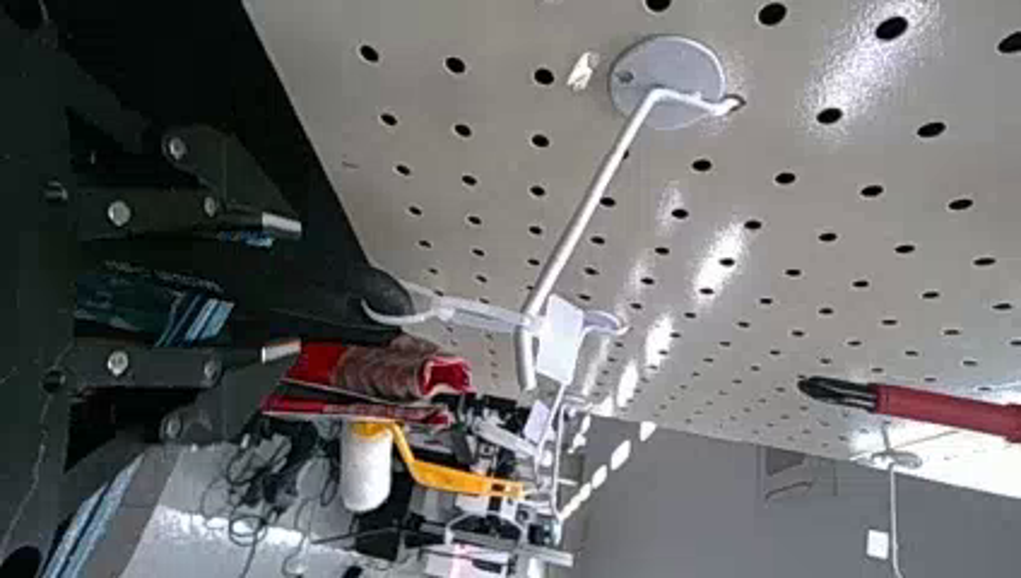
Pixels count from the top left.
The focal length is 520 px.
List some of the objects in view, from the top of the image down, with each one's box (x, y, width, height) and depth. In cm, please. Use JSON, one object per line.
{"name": "white metal hook", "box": [515, 36, 231, 434], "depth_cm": 15.1}
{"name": "white zip tie", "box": [361, 282, 178, 50], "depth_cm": 12.2}
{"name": "red cloth", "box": [284, 335, 190, 67], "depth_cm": 24.4}
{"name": "red screwdriver", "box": [797, 376, 224, 67], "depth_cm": 12.0}
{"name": "yellow paint roller", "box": [340, 421, 185, 92], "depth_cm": 43.3}
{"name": "black cable", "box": [197, 426, 145, 152], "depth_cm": 194.3}

